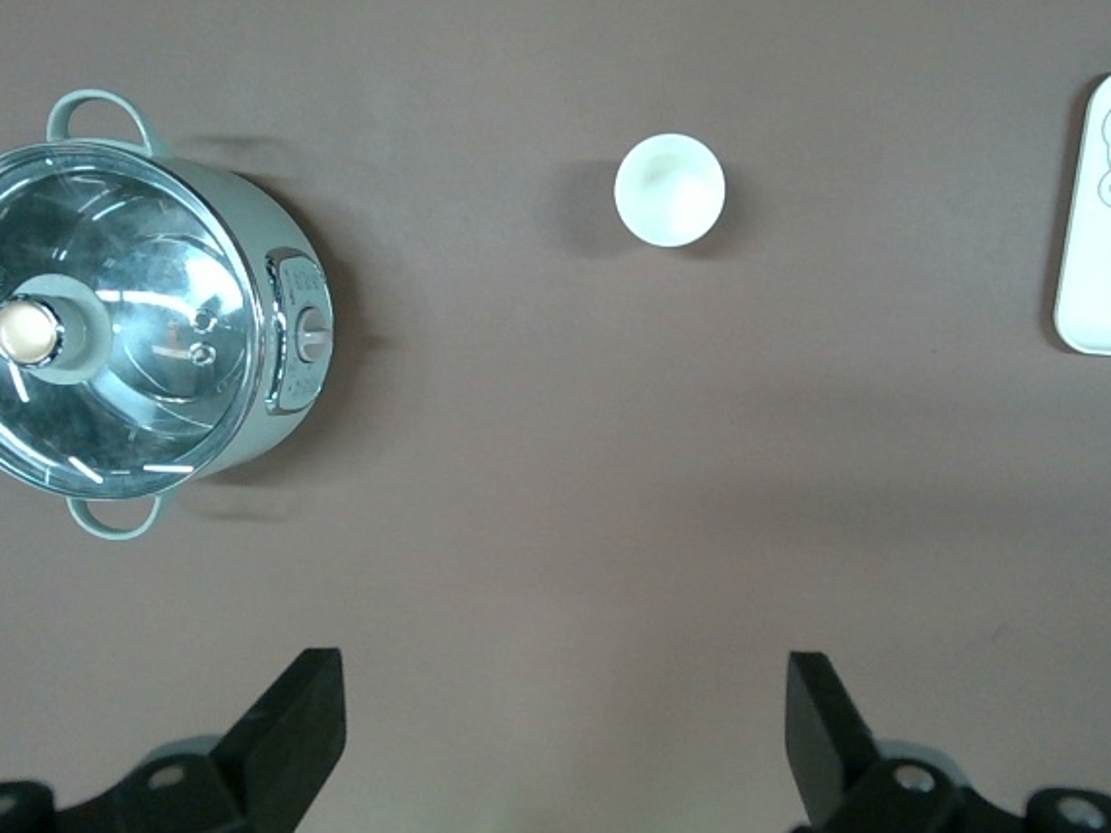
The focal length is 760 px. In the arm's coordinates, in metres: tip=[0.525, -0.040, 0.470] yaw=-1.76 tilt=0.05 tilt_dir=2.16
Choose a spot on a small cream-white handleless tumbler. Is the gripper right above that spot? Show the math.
Small cream-white handleless tumbler: at (669, 181)
Going straight down, the gripper lands at: (619, 413)
Offset right in the image ≈ 0.041 m
Offset up in the image ≈ 0.178 m
Image right, in the arm's axes = (cos(yaw), sin(yaw)) = (cos(-1.76), sin(-1.76)) = (-0.188, -0.982)
Image up, in the arm's axes = (-sin(yaw), cos(yaw)) = (0.982, -0.188)
Move = offset right × image right + offset up × image up = 0.041 × (-0.188, -0.982) + 0.178 × (0.982, -0.188) = (0.167, -0.074) m
Goal = tip + move = (0.525, -0.040) + (0.167, -0.074) = (0.692, -0.114) m
Distance to move = √(0.167² + (-0.074)²) = 0.183 m
Lined up (within 0.02 m)? 0.183 ≥ 0.02, so no
